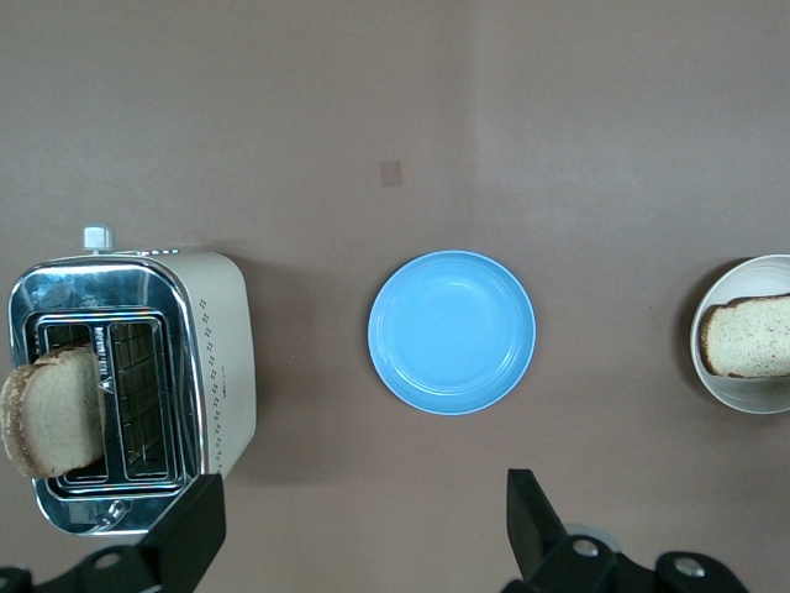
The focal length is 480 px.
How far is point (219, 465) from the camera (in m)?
0.450
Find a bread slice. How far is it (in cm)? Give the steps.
Position in the image: (744, 332)
Opposite edges: (744, 298), (744, 377)
Span in the image = 377 − 298 = 79 px
True span ≈ 9.9 cm
Distance from the camera = focal length × true span ÷ span in the image = 480 × 9.9 ÷ 79 = 60.2 cm
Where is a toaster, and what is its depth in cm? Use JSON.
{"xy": [161, 314], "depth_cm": 39.5}
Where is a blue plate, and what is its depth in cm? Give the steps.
Position in the image: (451, 328)
Opposite edges: (368, 332), (535, 332)
Span in the image = 535 − 368 = 167 px
True span ≈ 19.9 cm
Distance from the camera = focal length × true span ÷ span in the image = 480 × 19.9 ÷ 167 = 57.2 cm
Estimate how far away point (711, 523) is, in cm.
63.4
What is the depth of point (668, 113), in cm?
56.0
